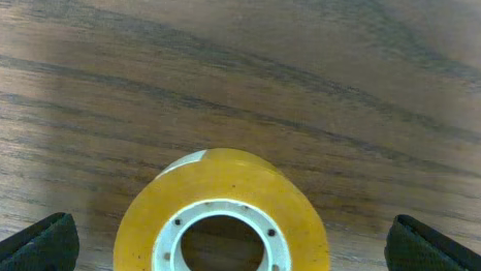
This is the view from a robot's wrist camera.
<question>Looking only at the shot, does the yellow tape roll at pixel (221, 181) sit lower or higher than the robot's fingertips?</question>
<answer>Higher.</answer>
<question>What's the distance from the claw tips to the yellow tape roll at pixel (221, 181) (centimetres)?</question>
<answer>2.1 centimetres.</answer>
